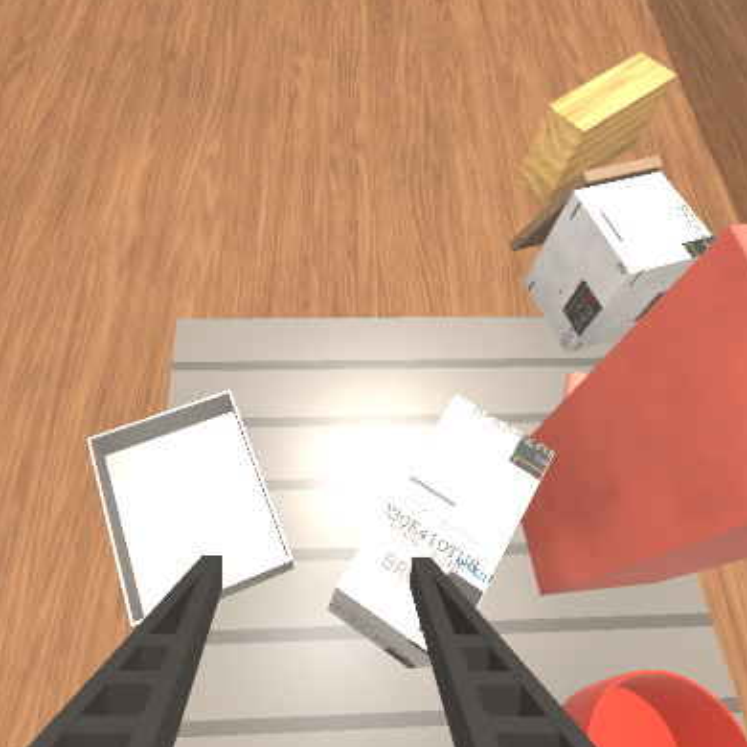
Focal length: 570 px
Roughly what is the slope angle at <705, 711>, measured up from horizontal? About 85 deg.
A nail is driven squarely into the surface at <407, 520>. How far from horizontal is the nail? About 90 deg.
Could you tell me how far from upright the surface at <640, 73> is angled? About 90 deg.
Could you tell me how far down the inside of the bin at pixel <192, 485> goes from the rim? About 1.1 in.
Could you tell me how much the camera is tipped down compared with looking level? About 61 deg.
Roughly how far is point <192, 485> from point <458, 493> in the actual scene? About 6.7 in.
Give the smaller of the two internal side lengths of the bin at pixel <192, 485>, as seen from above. About 3.3 in.
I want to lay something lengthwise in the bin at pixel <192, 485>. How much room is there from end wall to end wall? About 4.2 in.
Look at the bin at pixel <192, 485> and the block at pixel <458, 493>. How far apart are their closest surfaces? About 1.1 in.
